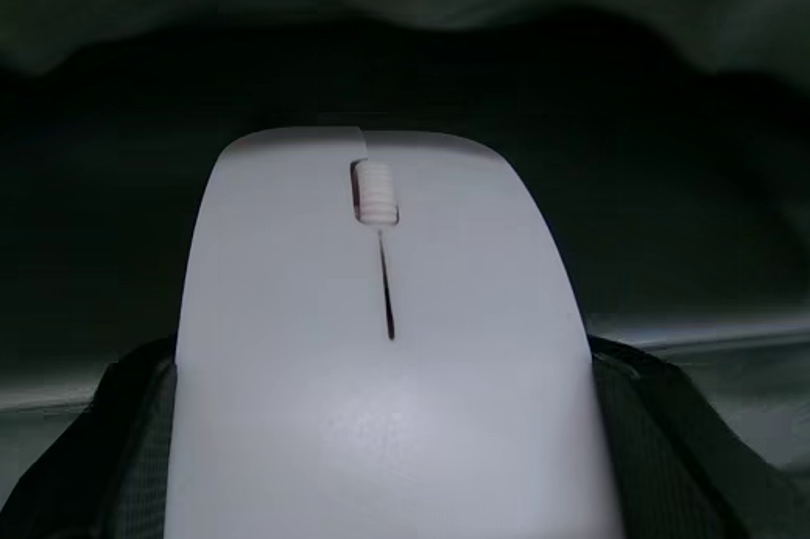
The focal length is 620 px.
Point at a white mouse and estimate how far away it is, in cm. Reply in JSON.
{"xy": [391, 491], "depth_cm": 7.4}
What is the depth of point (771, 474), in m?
0.063
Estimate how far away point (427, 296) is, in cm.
8.9
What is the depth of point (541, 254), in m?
0.096
